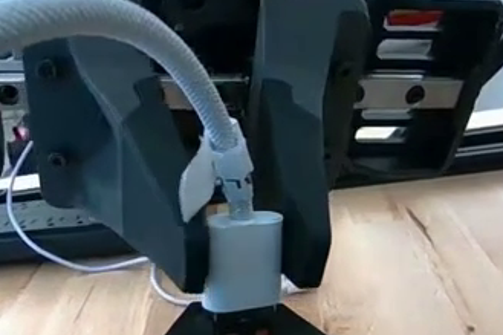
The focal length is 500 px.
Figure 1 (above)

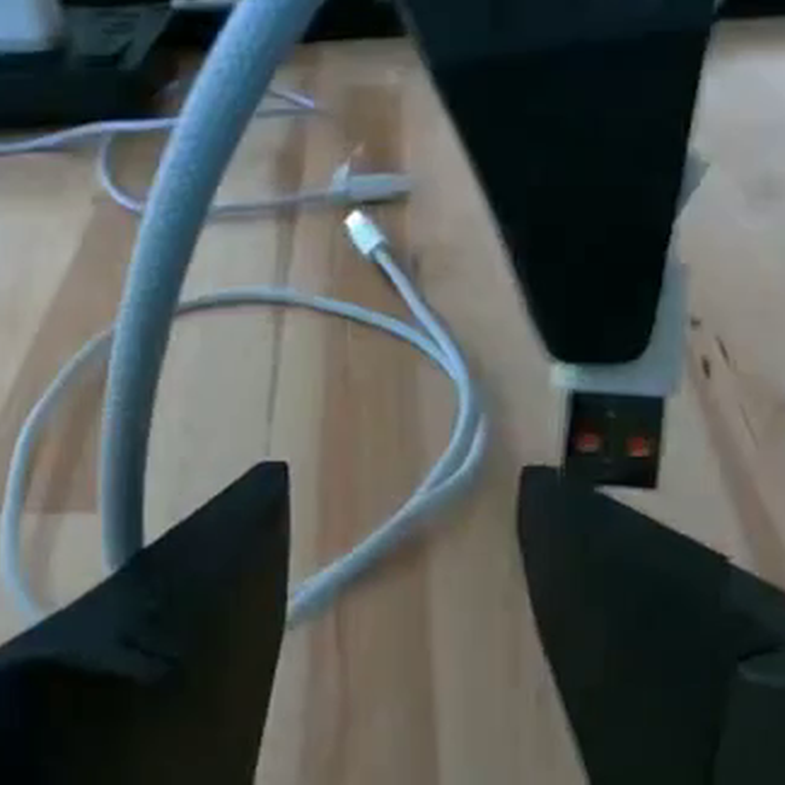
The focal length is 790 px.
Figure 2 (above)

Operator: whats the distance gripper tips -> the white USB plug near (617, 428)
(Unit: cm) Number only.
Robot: 3.0
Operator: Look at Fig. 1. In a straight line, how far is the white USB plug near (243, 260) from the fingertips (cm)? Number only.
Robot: 3.0
